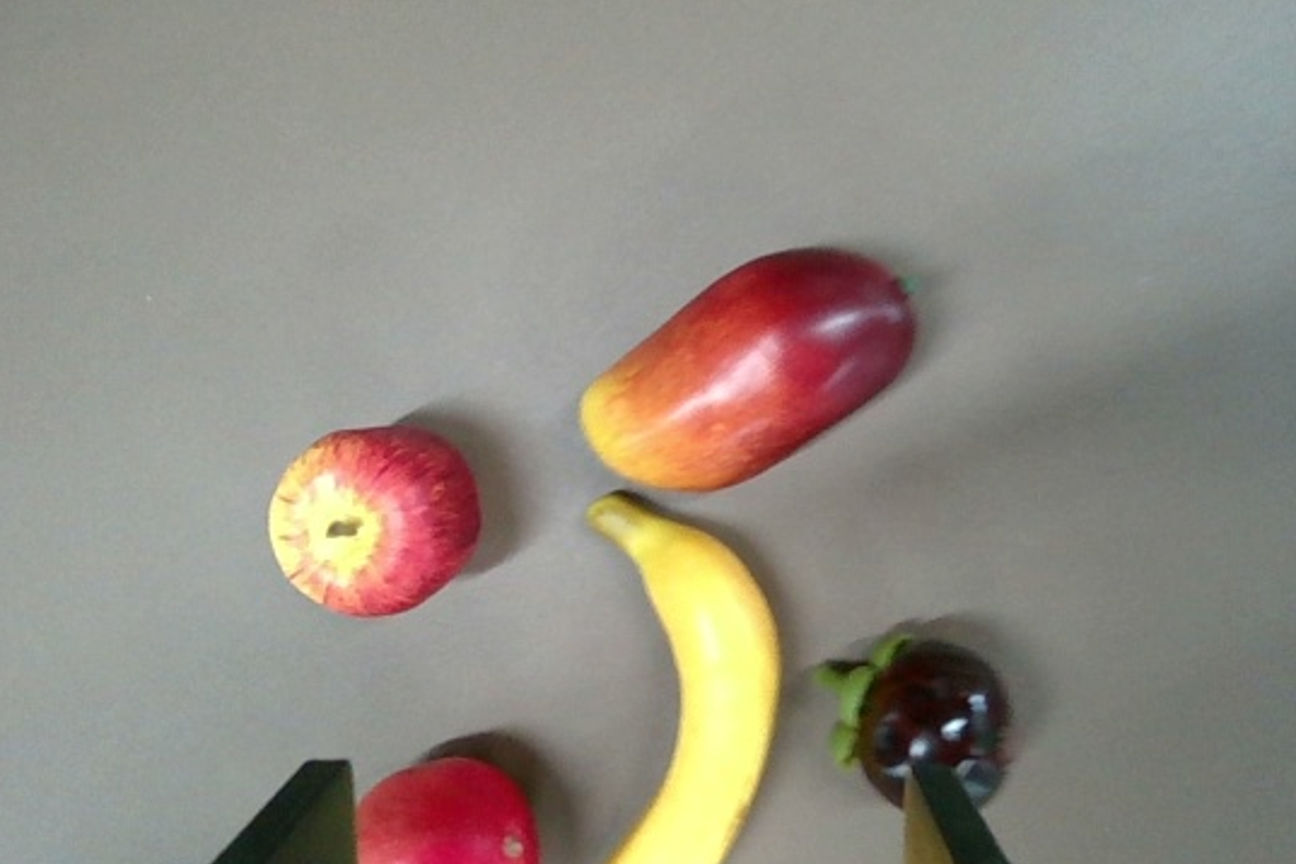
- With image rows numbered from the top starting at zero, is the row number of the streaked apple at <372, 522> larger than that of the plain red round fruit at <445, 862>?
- no
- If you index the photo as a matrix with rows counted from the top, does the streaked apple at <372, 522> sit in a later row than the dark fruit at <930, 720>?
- no
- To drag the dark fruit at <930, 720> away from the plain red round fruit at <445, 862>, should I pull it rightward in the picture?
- yes
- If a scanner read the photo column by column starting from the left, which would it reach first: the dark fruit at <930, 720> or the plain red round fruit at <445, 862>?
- the plain red round fruit
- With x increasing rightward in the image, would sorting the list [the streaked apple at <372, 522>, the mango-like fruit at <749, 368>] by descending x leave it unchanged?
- no
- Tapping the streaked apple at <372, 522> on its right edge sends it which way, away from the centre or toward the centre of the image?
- away from the centre
